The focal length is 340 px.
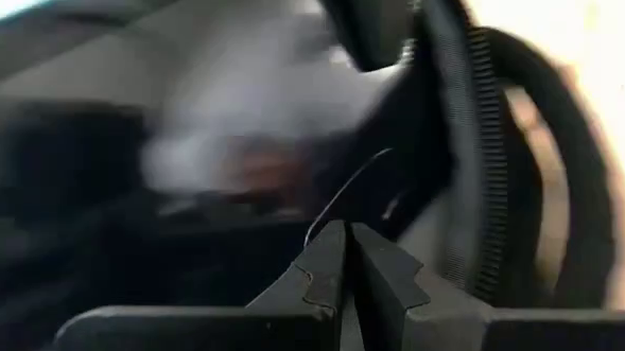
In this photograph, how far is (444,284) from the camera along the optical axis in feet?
0.215

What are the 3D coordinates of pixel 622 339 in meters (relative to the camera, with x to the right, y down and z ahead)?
(0.032, 0.017, 0.035)

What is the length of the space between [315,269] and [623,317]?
48 millimetres

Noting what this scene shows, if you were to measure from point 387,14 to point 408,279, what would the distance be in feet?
0.279

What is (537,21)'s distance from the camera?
0.661 ft

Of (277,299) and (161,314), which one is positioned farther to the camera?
(277,299)

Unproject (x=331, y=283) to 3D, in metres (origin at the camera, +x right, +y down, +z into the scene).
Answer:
(0.004, 0.021, 0.065)

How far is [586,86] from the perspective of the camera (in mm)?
182

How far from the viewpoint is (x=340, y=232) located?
0.094m

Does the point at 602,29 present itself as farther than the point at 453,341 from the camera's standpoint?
Yes

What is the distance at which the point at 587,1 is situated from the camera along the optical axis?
202mm

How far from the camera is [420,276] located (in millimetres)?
69

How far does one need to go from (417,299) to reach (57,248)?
0.278 metres

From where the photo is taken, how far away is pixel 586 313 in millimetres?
35

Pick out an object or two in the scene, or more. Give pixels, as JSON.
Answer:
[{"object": "zipper track", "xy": [471, 142]}]

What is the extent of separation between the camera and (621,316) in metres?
0.035

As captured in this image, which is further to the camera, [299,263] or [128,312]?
[299,263]
